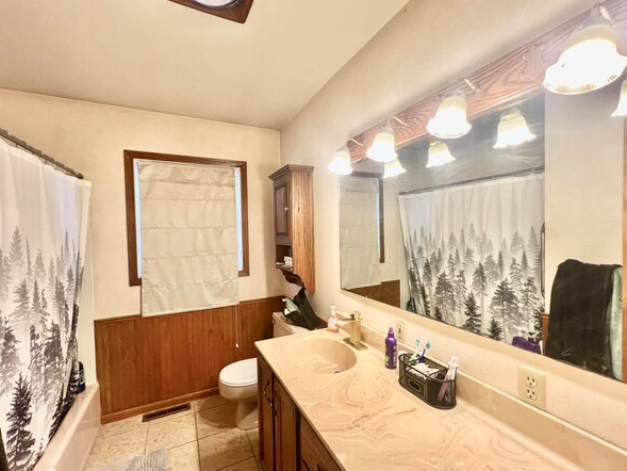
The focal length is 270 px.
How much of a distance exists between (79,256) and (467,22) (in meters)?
2.43

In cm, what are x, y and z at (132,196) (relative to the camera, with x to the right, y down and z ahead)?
(-145, -31, 217)

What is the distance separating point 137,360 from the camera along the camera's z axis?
85.2 inches

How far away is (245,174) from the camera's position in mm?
2544

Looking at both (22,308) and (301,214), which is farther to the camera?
(301,214)

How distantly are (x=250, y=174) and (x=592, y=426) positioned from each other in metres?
2.53

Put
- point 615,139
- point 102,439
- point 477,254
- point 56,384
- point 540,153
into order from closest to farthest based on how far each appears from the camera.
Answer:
point 615,139 → point 540,153 → point 477,254 → point 56,384 → point 102,439

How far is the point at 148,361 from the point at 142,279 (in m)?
0.68

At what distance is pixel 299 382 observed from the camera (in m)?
1.11

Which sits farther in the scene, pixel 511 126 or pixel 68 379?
pixel 68 379

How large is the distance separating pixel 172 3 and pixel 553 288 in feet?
5.87

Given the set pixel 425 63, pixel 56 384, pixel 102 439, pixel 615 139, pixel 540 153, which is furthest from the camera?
pixel 102 439

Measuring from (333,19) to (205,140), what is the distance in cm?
151

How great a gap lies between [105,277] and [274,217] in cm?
140

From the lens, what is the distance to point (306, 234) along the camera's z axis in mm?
2031

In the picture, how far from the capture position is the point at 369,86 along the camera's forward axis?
148 cm

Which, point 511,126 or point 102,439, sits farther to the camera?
point 102,439

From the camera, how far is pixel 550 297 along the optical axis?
78cm

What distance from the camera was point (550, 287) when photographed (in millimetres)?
777

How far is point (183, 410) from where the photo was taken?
2.21m

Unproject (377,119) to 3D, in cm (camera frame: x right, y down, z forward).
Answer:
(33, -60, 143)

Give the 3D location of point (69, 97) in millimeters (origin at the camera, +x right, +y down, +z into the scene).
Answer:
(-1757, -991, 1962)

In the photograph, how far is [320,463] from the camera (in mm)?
839
